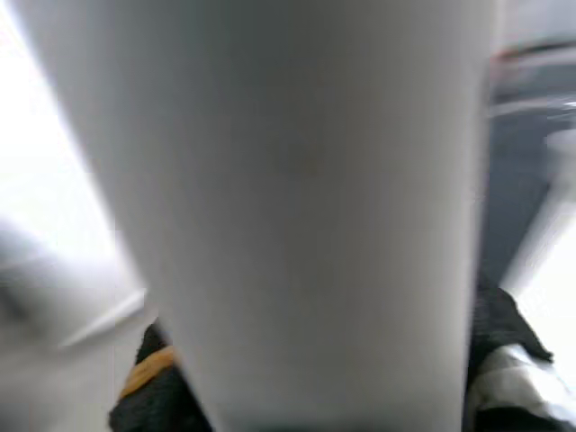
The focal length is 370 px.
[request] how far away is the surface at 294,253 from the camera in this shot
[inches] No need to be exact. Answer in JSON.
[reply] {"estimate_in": 2}
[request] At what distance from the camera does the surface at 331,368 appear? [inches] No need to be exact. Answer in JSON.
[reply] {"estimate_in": 2}
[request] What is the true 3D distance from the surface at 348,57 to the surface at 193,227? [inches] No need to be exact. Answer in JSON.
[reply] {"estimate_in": 1}
